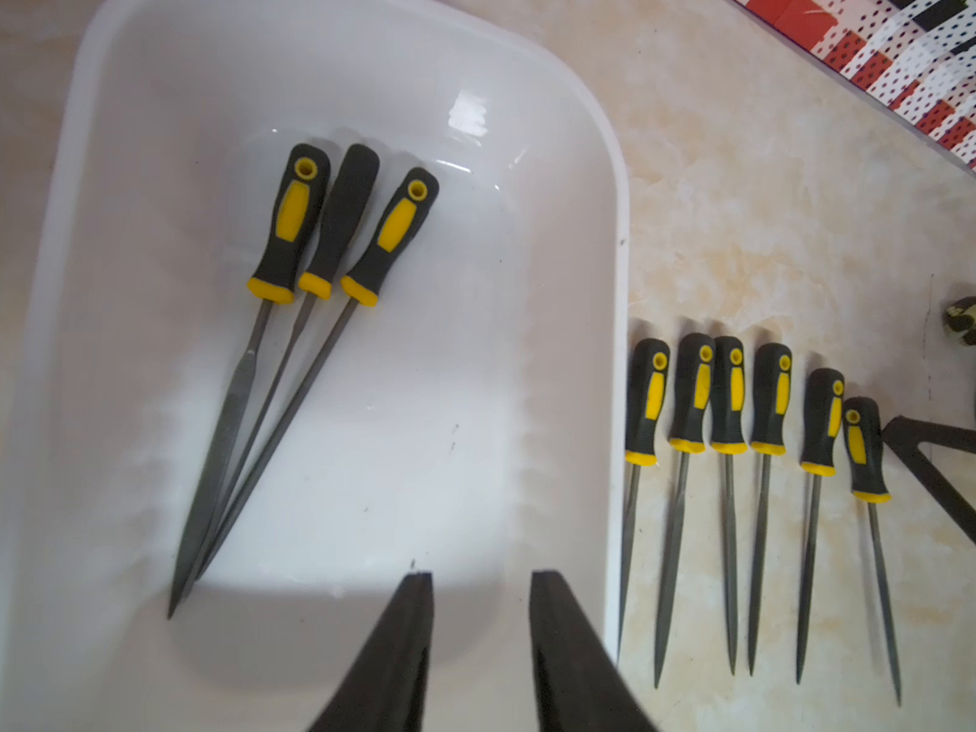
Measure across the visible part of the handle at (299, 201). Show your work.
Real span ≈ 6.1 cm
Edge pixels: (268, 300), (317, 148)
Apparent span = √((317 - 268)² + (300 - 148)²) = 160 px
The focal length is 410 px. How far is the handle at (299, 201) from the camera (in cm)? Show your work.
Depth = focal length · real span / apparent span = 410 · 6.1 / 160 = 15.6 cm
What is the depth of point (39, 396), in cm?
10.7
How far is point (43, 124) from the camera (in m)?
0.152
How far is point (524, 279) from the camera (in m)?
0.208
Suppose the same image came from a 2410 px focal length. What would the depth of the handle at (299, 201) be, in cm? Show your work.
Depth = focal length · real span / apparent span = 2410 · 6.1 / 160 = 91.9 cm
